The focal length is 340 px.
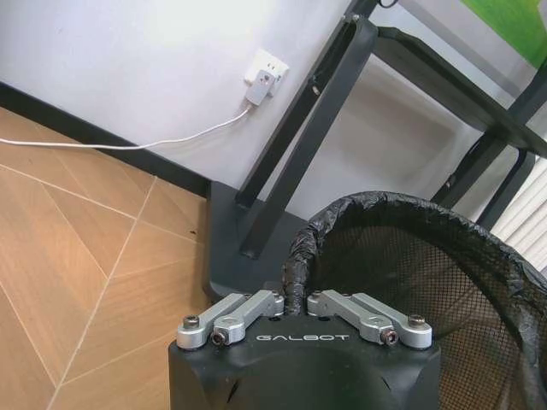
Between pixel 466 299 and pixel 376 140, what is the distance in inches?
30.70

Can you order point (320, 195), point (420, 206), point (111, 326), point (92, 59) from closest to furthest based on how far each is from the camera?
point (420, 206) < point (111, 326) < point (92, 59) < point (320, 195)

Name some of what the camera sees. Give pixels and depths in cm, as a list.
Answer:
- wall socket (266, 67): 84.5 cm

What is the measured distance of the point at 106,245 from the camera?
0.637 meters

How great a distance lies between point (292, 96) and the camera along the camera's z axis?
35.12 inches

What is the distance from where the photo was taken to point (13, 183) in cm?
63.9

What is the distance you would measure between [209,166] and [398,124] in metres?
0.555

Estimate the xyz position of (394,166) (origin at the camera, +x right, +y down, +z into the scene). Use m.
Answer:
(0.365, -0.132, 1.028)

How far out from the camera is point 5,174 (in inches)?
25.44

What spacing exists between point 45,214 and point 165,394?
40.0 centimetres

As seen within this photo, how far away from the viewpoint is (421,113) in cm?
95.5

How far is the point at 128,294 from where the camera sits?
573 mm

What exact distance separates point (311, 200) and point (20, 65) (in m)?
0.825

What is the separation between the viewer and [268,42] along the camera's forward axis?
82.2 centimetres

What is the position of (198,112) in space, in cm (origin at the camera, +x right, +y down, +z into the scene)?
(-20.2, -25.6, 88.5)

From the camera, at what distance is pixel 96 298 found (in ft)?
1.744

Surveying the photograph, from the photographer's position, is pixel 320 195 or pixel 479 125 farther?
pixel 320 195

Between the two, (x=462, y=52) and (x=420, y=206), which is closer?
(x=420, y=206)
